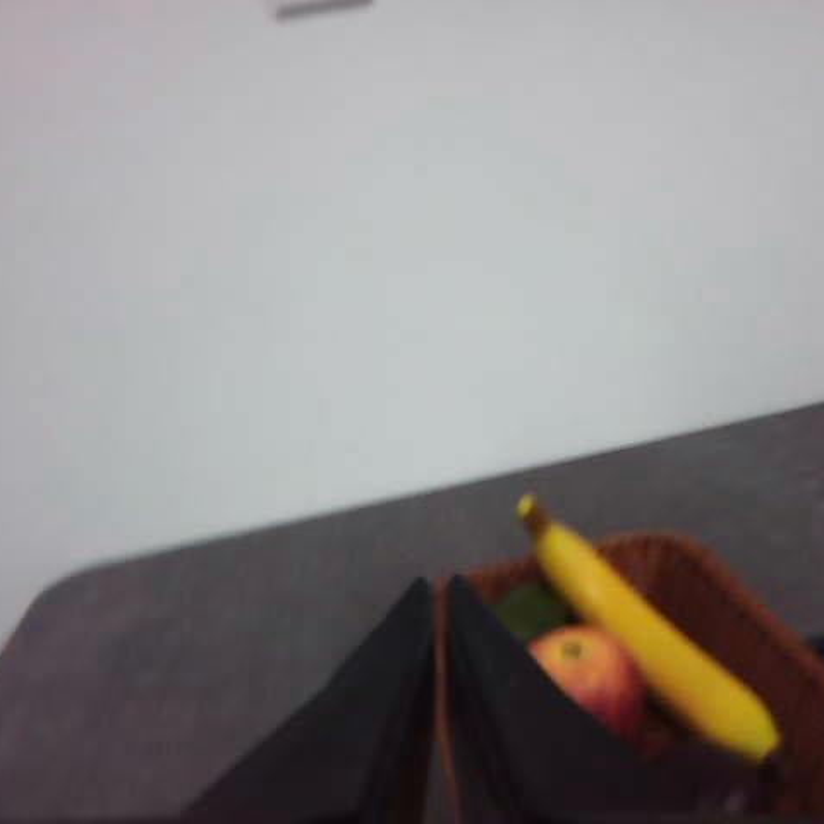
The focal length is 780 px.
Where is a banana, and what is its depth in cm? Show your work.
Location: (651, 644)
Edges: (529, 535), (770, 756)
Size in pixels = sqrt((770 - 529)^2 + (756 - 535)^2) = 327 px
True size: about 18.1 cm
Depth = focal length * true size / size in pixels = 780 * 18.1 / 327 = 43.2 cm
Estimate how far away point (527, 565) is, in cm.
51.9
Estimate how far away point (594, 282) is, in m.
0.77
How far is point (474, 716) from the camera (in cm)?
9.0
